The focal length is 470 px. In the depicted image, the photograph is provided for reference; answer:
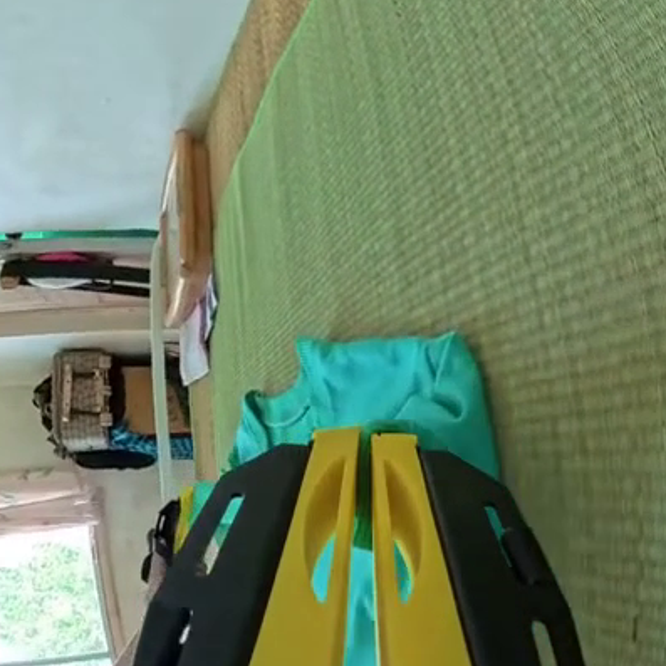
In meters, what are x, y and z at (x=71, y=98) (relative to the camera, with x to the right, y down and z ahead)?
(-0.578, -0.548, 0.928)

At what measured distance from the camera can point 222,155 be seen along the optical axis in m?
0.921

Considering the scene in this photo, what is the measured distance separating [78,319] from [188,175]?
5.463 feet

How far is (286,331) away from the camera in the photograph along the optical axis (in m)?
0.558

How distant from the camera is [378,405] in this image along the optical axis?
0.327 metres

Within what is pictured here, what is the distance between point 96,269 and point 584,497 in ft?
5.391

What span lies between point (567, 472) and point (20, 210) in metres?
1.581

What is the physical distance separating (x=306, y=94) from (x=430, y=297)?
13.18 inches

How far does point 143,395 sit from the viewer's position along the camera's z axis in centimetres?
270.9

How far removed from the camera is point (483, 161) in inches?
9.85

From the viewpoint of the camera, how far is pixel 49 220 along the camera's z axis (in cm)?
136.4

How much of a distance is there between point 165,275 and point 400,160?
1126mm

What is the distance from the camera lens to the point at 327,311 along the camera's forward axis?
1.464ft

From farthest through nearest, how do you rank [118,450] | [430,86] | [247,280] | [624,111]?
[118,450], [247,280], [430,86], [624,111]

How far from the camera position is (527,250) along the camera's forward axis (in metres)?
0.219

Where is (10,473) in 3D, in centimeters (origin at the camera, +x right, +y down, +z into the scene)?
(-230.9, 87.1, 282.2)

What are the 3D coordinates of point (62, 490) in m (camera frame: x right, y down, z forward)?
(-1.918, 1.008, 2.890)

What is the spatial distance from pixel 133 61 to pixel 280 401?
813mm

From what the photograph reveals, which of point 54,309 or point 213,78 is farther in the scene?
point 54,309

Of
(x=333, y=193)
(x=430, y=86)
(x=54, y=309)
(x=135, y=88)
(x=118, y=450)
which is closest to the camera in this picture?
(x=430, y=86)

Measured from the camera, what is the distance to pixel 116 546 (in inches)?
116.10

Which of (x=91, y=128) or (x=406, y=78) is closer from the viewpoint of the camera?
(x=406, y=78)

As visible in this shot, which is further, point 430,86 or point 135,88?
point 135,88
